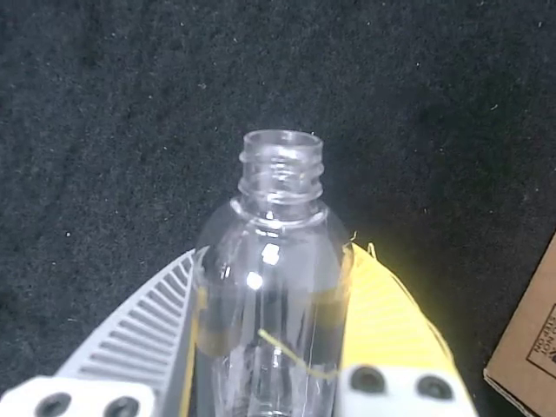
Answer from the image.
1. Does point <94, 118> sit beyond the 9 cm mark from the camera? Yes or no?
Yes.
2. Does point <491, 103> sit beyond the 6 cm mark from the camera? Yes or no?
Yes.
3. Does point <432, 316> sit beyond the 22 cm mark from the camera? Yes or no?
No.
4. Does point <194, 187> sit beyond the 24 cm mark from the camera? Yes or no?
No.
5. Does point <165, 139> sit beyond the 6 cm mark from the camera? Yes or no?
Yes.
